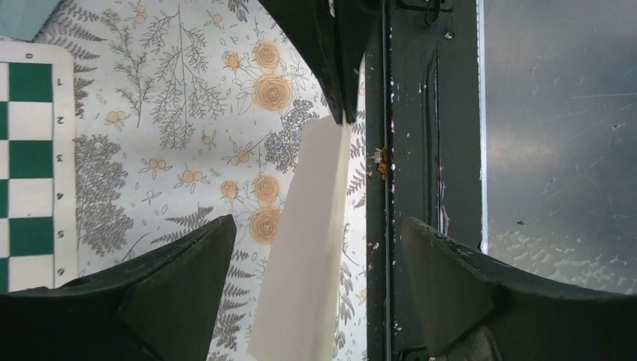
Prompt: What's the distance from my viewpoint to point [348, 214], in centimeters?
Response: about 37.3 centimeters

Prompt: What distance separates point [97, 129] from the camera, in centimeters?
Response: about 32.1 centimeters

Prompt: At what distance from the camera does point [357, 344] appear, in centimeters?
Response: about 37.4 centimeters

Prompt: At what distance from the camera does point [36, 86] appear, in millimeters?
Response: about 310 millimeters

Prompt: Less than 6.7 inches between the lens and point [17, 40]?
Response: no

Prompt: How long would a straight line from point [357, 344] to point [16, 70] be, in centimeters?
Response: about 45.1 centimeters

